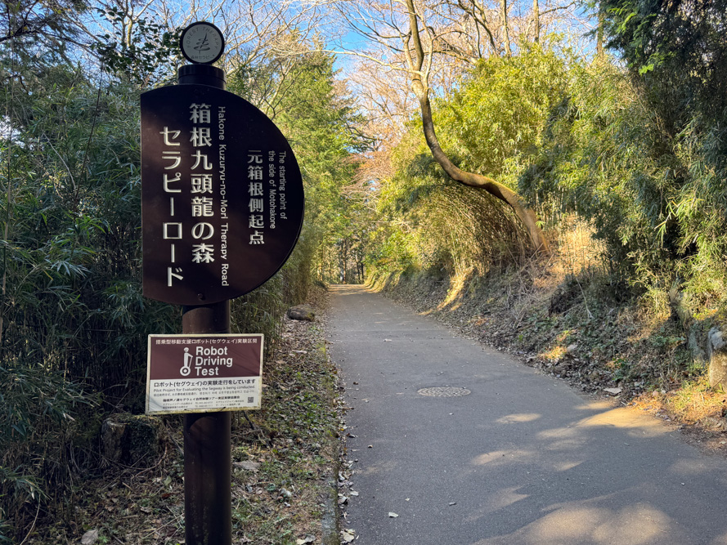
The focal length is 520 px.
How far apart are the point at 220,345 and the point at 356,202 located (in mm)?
24765

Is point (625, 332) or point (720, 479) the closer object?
point (720, 479)

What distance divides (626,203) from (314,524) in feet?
18.6

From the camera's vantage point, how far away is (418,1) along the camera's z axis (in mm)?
13251

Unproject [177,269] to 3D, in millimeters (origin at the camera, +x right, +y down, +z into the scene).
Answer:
(-777, -14, 2213)

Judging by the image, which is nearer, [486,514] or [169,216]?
[169,216]

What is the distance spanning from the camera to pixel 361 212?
32887 millimetres

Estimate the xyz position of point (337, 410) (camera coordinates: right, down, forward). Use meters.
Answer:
(-0.33, 1.73, 6.58)

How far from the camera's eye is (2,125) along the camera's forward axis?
398 cm

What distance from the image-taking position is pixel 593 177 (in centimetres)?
765

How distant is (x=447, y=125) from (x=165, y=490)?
11.7 meters

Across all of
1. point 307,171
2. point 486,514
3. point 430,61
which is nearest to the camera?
point 486,514

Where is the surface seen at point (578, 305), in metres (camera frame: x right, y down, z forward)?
(3.89, 0.59, 9.36)

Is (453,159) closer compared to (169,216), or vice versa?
(169,216)

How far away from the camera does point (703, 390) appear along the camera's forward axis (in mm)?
5683

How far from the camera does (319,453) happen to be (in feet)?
16.6

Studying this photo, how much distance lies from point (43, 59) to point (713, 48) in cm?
649

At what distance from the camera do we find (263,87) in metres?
8.10

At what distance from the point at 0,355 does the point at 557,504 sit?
387 centimetres

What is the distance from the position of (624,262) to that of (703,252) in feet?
6.49

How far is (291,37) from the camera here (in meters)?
11.4

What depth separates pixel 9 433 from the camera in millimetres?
2934

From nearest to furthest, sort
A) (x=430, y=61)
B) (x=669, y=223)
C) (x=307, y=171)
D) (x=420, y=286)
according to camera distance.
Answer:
(x=669, y=223)
(x=307, y=171)
(x=430, y=61)
(x=420, y=286)
